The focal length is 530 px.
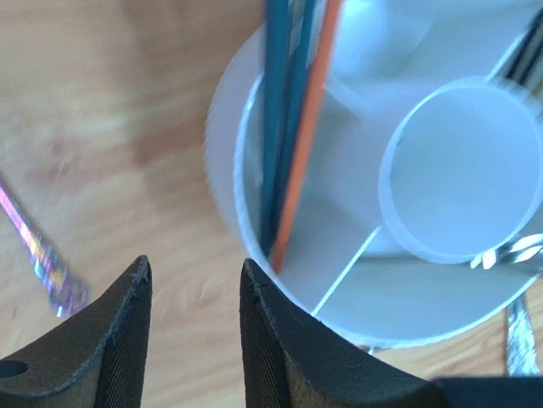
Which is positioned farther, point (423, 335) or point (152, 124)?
point (152, 124)

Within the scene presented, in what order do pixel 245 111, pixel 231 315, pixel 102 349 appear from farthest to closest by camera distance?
pixel 231 315
pixel 245 111
pixel 102 349

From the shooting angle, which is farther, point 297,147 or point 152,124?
point 152,124

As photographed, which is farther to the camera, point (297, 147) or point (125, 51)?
point (125, 51)

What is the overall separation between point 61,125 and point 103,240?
6.4 cm

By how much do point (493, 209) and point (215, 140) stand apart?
10.9 centimetres

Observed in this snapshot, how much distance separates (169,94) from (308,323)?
0.642 ft

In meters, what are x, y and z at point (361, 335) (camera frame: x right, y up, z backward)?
(0.035, -0.053, -0.219)

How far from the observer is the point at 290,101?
18.5 centimetres

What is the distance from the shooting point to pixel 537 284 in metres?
0.362

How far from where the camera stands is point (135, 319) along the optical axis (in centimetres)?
9.8

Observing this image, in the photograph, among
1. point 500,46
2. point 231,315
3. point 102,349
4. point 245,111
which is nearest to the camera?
point 102,349

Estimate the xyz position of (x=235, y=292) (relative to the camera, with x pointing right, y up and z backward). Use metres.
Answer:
(-0.021, -0.051, -0.302)

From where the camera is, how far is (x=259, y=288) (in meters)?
0.118

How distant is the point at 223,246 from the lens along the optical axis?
0.964ft

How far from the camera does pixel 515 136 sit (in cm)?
19.9

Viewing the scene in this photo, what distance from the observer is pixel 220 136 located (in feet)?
0.695

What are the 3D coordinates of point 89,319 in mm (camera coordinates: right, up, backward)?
(-34, -21, -93)

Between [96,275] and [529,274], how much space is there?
0.207m

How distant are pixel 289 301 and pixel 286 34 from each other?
10.1cm

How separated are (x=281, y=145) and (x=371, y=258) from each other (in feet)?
0.291

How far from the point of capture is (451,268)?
0.248m

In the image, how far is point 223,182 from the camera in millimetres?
209
